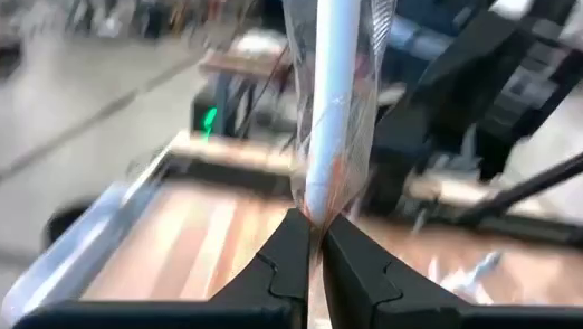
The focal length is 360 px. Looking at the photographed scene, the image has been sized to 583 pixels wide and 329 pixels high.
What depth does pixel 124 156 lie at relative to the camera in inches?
97.42

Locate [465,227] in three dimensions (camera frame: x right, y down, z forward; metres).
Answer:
(0.294, 0.107, 0.617)

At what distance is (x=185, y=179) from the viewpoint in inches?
23.22

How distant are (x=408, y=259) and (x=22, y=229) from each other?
5.998 feet

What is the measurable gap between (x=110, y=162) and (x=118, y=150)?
194 millimetres

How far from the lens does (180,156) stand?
64.7cm

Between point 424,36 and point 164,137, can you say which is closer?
point 424,36

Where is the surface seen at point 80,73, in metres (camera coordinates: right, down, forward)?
(-2.333, -1.008, 3.928)

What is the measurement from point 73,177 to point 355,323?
7.985ft

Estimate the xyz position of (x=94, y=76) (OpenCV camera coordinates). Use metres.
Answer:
(-2.166, -0.962, 3.902)

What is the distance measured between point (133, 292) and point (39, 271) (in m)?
0.102

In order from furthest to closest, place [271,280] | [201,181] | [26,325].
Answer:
[201,181]
[271,280]
[26,325]

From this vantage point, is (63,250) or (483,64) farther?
(63,250)

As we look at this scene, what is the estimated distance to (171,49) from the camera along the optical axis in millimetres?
5570

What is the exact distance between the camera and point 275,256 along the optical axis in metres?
0.074

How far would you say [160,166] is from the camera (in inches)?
23.56

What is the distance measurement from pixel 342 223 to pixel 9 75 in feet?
14.729

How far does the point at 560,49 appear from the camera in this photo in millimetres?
186

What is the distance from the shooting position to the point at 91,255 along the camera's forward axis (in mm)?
384

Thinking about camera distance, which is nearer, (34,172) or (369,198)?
(369,198)

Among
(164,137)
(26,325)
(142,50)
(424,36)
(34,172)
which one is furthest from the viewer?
(142,50)

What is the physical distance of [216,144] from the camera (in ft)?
2.368

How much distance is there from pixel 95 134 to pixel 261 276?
3.012 metres
